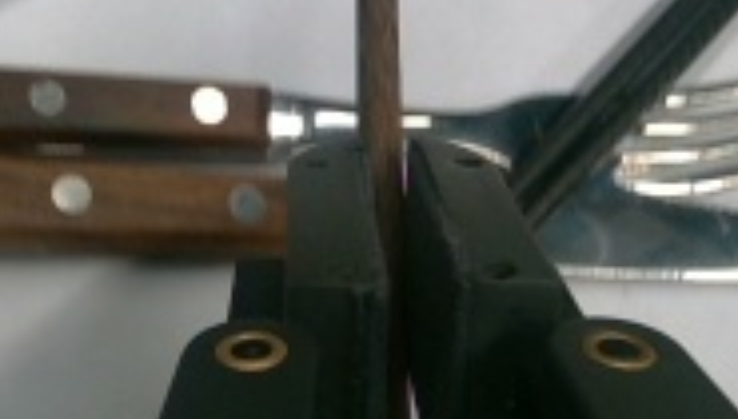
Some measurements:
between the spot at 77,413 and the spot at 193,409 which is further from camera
the spot at 77,413
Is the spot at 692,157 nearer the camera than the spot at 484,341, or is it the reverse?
the spot at 484,341
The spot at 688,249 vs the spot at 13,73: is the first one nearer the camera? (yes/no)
no
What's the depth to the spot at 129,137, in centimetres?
14.2 centimetres
